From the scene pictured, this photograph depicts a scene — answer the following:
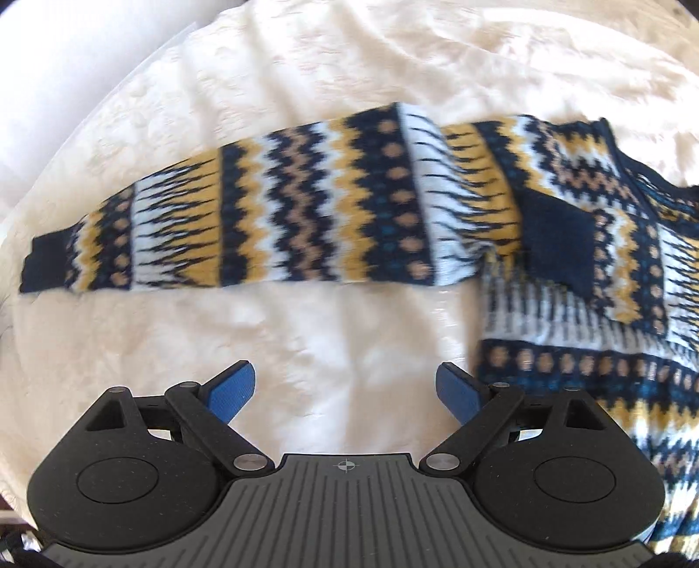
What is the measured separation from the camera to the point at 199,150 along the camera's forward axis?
0.790 feet

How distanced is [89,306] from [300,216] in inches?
7.25

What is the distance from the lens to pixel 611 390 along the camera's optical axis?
0.485ft

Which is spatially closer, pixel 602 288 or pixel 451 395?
pixel 451 395

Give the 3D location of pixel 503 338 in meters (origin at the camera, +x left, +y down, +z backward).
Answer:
(-0.091, 0.027, -0.173)

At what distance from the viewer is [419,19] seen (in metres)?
0.323

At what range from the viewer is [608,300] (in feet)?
0.573

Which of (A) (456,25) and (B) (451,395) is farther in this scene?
(A) (456,25)

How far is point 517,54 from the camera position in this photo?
10.30 inches

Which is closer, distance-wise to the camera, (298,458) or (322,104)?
(298,458)

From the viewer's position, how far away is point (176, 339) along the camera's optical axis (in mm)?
200

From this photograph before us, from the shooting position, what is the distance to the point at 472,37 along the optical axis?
297 millimetres

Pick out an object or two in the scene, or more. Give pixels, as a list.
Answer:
- navy cuff [45, 261]

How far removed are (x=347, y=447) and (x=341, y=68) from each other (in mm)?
349

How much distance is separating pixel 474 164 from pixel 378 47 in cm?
19.7

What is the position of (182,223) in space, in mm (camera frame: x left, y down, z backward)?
(124, -51, -217)

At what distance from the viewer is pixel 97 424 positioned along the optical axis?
6.5 centimetres

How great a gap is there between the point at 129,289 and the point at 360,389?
0.186 metres
